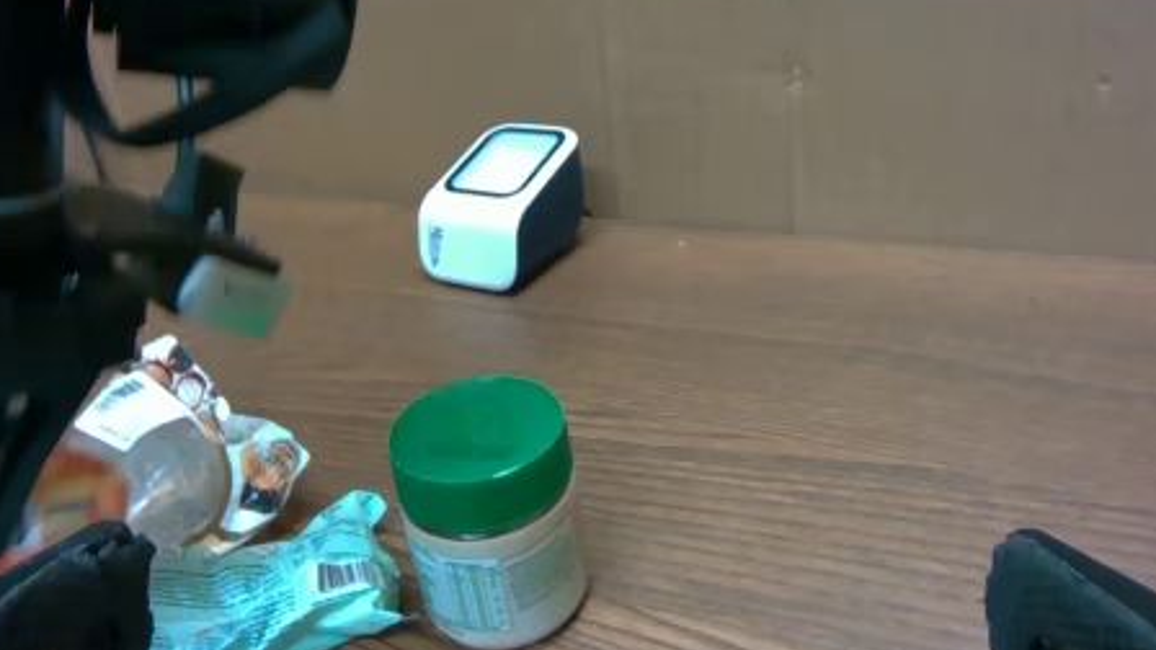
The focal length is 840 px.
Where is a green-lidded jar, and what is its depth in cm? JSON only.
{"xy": [478, 437], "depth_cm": 30.5}
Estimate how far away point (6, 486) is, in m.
0.244
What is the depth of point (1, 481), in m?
0.243
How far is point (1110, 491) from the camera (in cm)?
36.0
